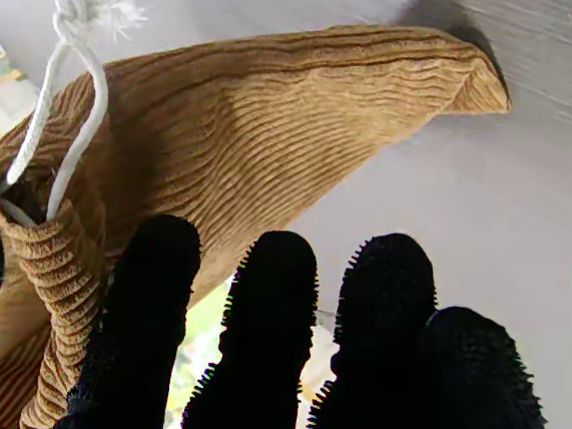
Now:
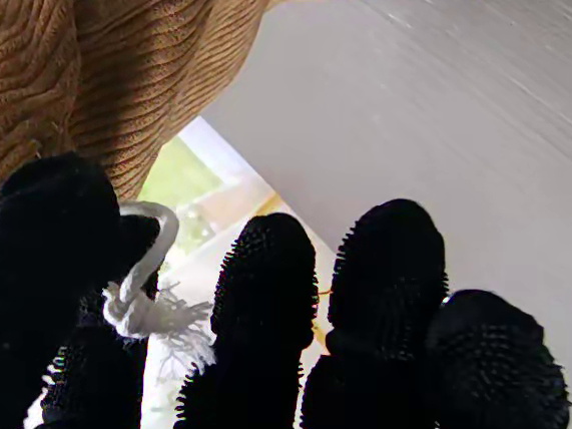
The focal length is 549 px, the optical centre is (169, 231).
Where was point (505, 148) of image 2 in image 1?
[527, 242]
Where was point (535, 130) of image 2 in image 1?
[553, 221]
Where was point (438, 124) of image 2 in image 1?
[459, 226]
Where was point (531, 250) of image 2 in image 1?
out of view
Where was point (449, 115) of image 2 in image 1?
[468, 217]
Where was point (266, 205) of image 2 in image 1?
hidden
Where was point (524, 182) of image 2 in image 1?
[552, 272]
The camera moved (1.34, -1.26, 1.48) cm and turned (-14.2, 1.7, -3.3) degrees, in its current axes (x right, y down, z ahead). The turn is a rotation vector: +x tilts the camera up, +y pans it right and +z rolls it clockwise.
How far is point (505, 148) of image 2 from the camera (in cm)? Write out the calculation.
Same point in image 1: (527, 242)
Lens distortion: small
With the camera's turn undone = (527, 242) rotated by (14.2, -1.7, 3.3) degrees = (514, 125)
Disparity in y = 125 − 148 = -23 px
Pixels from centre = 125 − 231 = -106 px
Depth = (focal length × move down − pixels from centre × move ahead) / disparity = (549 × (-1.26) − (-106) × 1.48) / (-23) = (-691.74 − (-156.88)) / (-23) = -534.86 / (-23) = 23.3 cm
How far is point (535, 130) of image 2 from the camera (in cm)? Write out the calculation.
Same point in image 1: (553, 221)
Lens distortion: small
With the camera's turn undone = (553, 221) rotated by (14.2, -1.7, 3.3) degrees = (544, 106)
Disparity in y = 106 − 130 = -24 px
Pixels from centre = 106 − 231 = -125 px
Depth = (focal length × move down − pixels from centre × move ahead) / disparity = (549 × (-1.26) − (-125) × 1.48) / (-24) = (-691.74 − (-185)) / (-24) = -506.74 / (-24) = 21.1 cm
